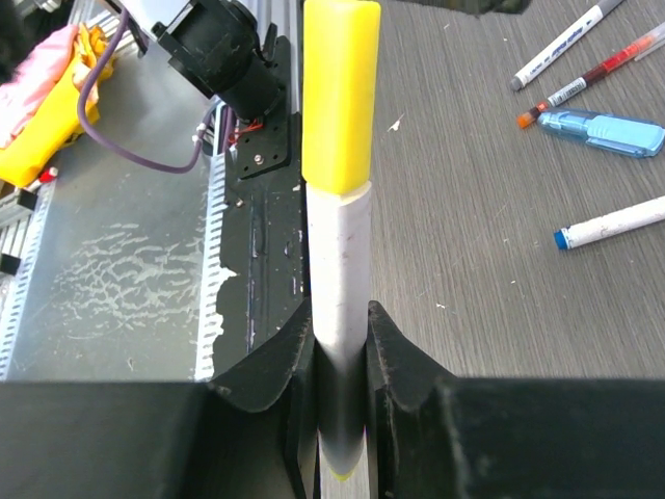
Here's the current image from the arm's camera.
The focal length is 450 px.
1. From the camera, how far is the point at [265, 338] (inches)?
approximately 16.5 inches
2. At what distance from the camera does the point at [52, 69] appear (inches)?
approximately 29.7 inches
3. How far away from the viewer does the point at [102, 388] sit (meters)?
approximately 0.034 meters
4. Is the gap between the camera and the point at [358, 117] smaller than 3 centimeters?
no
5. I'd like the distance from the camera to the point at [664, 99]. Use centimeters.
approximately 32.4 centimeters
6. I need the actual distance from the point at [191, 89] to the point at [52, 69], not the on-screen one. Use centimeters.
approximately 29.1 centimeters
